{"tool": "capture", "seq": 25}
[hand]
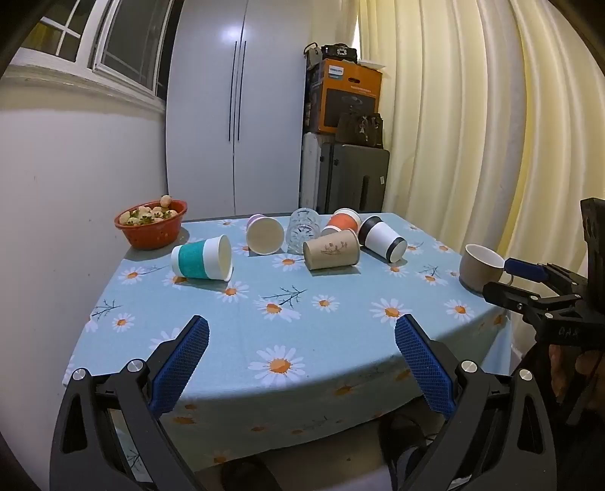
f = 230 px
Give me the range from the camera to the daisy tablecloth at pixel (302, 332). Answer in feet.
~0.9 ft
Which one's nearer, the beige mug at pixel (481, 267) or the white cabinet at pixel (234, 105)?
the beige mug
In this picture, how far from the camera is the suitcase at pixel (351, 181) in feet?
~4.4 ft
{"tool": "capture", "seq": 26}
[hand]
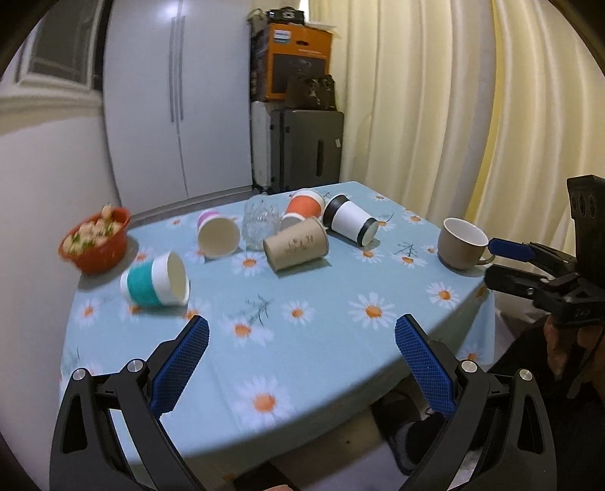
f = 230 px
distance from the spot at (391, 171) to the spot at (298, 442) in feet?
~4.1 ft
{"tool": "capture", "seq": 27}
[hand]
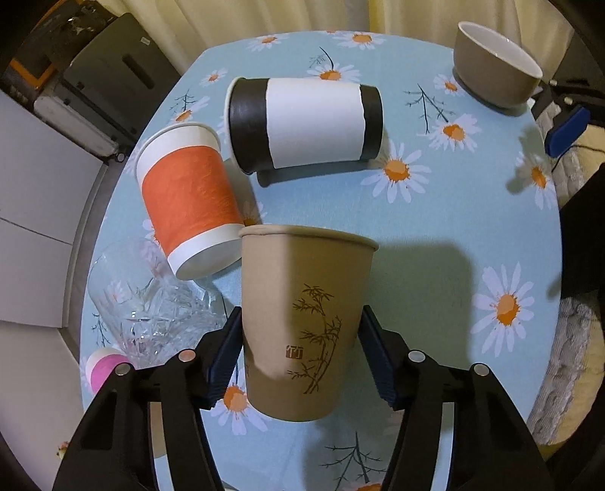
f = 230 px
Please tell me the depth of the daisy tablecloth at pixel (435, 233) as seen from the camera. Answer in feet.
~0.5 ft
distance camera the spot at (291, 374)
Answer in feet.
~0.3 ft
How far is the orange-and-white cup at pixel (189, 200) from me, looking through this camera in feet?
~0.4 ft
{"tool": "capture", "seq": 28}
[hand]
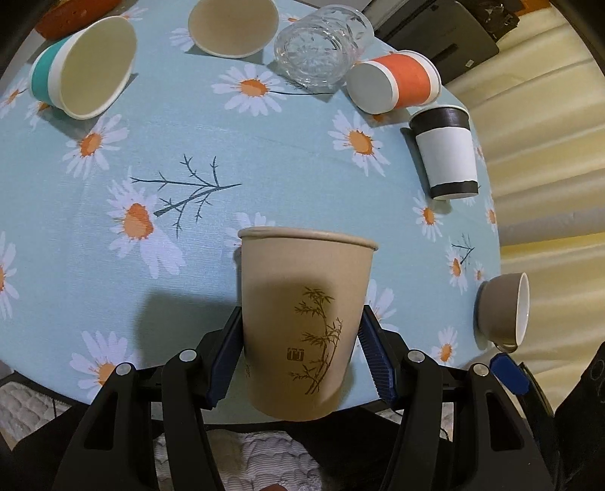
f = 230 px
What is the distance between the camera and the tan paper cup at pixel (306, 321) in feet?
~0.3 ft
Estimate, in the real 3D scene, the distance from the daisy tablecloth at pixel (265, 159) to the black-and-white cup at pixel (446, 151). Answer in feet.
~0.6 ft
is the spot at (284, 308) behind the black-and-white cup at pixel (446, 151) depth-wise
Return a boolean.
false
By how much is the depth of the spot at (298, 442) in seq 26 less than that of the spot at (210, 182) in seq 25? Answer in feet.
4.2 ft
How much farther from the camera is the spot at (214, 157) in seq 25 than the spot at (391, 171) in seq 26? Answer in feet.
1.1 ft
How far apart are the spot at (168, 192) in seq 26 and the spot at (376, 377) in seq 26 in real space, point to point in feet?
~5.5 ft
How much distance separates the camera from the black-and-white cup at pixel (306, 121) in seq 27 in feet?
~0.4 ft
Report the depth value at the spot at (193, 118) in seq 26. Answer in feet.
~4.1 ft
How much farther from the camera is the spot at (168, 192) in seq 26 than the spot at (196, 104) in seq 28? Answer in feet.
4.2 ft
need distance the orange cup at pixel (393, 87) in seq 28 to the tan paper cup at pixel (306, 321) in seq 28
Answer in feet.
~0.7 ft
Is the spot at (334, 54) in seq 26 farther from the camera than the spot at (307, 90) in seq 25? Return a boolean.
false
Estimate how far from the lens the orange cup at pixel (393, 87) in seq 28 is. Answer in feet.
~0.5 ft
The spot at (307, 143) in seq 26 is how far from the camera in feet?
~4.0 ft
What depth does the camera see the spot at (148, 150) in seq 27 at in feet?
~0.4 ft
